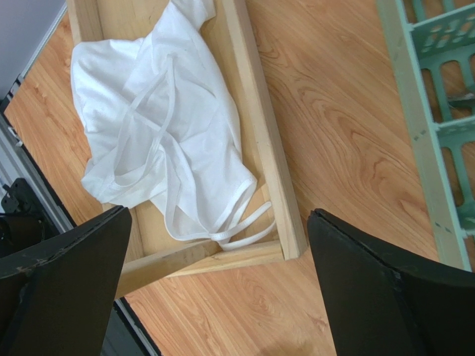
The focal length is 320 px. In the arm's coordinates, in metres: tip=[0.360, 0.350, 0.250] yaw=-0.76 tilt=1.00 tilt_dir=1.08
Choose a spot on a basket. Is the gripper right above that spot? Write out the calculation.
Basket: pixel (460, 139)
Going straight down, the gripper lands at: (290, 205)
Error right in the image ≈ 0.156 m
Error up in the image ≈ 0.063 m
Image right, in the arm's axes = (cos(yaw), sin(yaw)) = (cos(-0.76), sin(-0.76)) = (0.725, -0.689)
Image up, in the arm's axes = (-sin(yaw), cos(yaw)) = (0.689, 0.725)
Move = error right * image right + error up * image up = 0.156 * (0.725, -0.689) + 0.063 * (0.689, 0.725) = (0.157, -0.062) m
Goal = tip + move = (0.360, 0.350) + (0.157, -0.062) = (0.517, 0.288) m
Length of the move = sqrt(0.157^2 + (-0.062)^2) = 0.169 m
Lined up (within 0.02 m)? 0.169 >= 0.02, so no
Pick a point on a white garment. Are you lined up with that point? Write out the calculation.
White garment: pixel (155, 105)
Going straight down, the gripper lands at: (290, 205)
Error right in the image ≈ -0.179 m
Error up in the image ≈ 0.130 m
Image right, in the arm's axes = (cos(yaw), sin(yaw)) = (cos(-0.76), sin(-0.76)) = (0.725, -0.689)
Image up, in the arm's axes = (-sin(yaw), cos(yaw)) = (0.689, 0.725)
Move = error right * image right + error up * image up = -0.179 * (0.725, -0.689) + 0.130 * (0.689, 0.725) = (-0.040, 0.218) m
Goal = tip + move = (0.360, 0.350) + (-0.040, 0.218) = (0.320, 0.568) m
Length of the move = sqrt((-0.040)^2 + 0.218^2) = 0.222 m
Lined up (within 0.02 m)? 0.222 >= 0.02, so no
